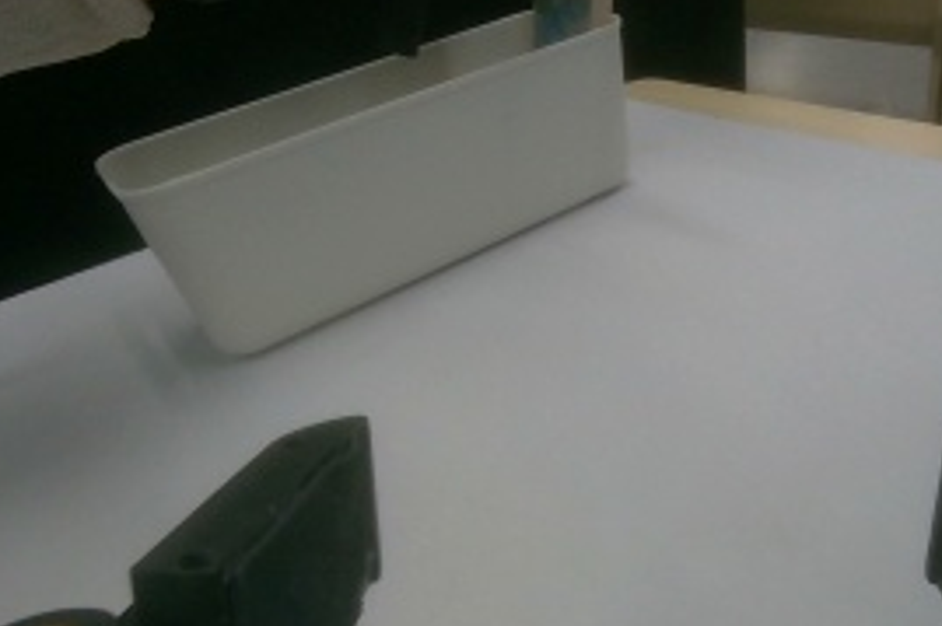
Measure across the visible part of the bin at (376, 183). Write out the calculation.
Actual span ≈ 25.9 cm
Opposite edges: (159, 259), (625, 97)
Span in pixels = √((625 − 159)² + (259 − 97)²) = 493 px
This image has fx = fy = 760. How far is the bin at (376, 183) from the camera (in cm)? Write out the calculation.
Depth = focal length × actual span ÷ span in pixels = 760 × 25.9 ÷ 493 = 39.9 cm
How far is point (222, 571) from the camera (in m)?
0.06
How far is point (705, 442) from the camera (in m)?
0.28
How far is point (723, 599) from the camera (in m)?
0.23
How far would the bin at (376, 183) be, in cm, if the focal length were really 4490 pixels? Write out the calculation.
Depth = focal length × actual span ÷ span in pixels = 4490 × 25.9 ÷ 493 = 235.9 cm
